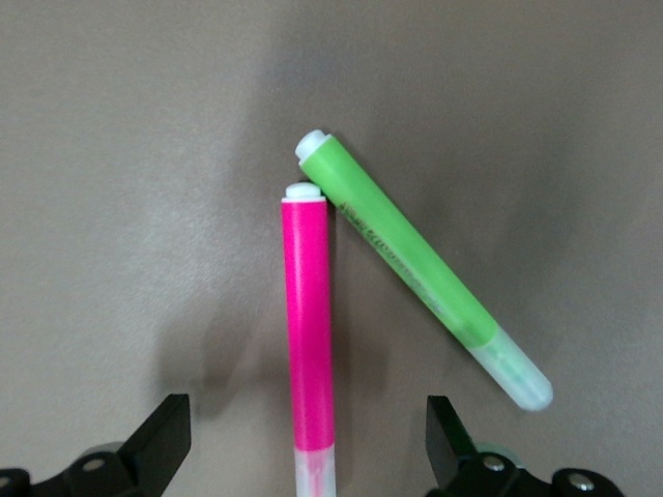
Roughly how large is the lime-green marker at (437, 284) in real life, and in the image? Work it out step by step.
Physical size ≈ 13.3 cm
Endpoints: (303, 138), (548, 404)
Apparent size = √((548 - 303)² + (404 - 138)²) = 362 px
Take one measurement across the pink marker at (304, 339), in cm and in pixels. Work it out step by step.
Physical size ≈ 1.4 cm
Endpoints: (289, 340), (330, 339)
Apparent size = √((330 - 289)² + (340 - 339)²) = 41 px
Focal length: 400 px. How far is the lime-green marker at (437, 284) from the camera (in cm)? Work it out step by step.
Distance from the camera = focal length × physical size / apparent size = 400 × 13.3 / 362 = 14.7 cm
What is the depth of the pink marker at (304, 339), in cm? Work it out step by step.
Distance from the camera = focal length × physical size / apparent size = 400 × 1.4 / 41 = 13.7 cm
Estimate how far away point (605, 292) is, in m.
0.155
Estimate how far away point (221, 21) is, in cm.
13.5
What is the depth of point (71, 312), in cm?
14.7
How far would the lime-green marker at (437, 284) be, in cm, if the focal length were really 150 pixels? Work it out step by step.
Distance from the camera = focal length × physical size / apparent size = 150 × 13.3 / 362 = 5.5 cm
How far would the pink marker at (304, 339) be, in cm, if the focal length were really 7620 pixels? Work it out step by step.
Distance from the camera = focal length × physical size / apparent size = 7620 × 1.4 / 41 = 260.2 cm
